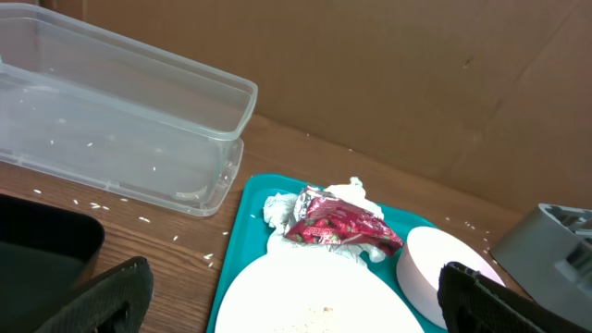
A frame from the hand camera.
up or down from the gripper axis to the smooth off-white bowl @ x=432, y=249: Down
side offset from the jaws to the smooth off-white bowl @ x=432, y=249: Right 151 mm
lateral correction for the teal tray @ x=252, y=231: Left
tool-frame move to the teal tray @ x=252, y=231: Left 50 mm / down 137 mm / forward 196 mm
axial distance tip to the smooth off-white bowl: 190 mm
